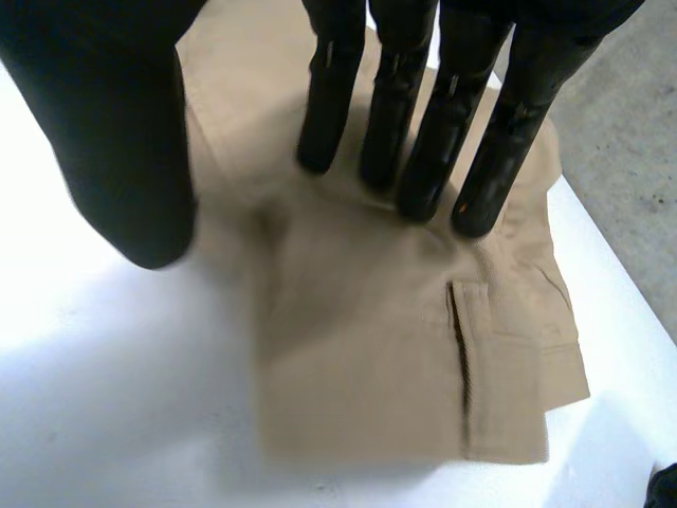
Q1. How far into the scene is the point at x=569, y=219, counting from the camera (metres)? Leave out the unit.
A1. 0.532

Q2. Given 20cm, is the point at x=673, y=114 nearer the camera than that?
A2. no

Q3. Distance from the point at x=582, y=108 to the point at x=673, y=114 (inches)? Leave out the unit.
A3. 4.2

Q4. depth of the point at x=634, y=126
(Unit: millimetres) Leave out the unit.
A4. 538

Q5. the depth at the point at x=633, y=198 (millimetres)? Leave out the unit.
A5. 548

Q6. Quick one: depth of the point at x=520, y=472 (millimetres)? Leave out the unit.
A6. 257

